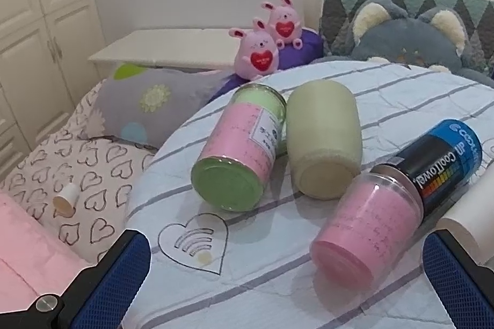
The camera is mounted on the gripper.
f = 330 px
### Bucketing x into two bins where bin 0 is the left half, which does the pink jar fall in, column 1 or column 0?
[A] column 1
[B] column 0
A

### Would the small cup at 67,200 need a longer hook than the pink jar to pull it in to the camera?
[A] no
[B] yes
B

### In a mirrored, selfie-style preview of this shot, which way from the small cup at 67,200 is the pale green cup at 324,143: right or left?
[A] left
[B] right
A

### To get the pink jar sliding toward the small cup at 67,200, which side of it do I hit, right or left, camera view?
[A] left
[B] right
B

### In which direction, right or left, would the pale green cup at 324,143 travel across the frame if it were brought toward the middle?
[A] right
[B] left
B

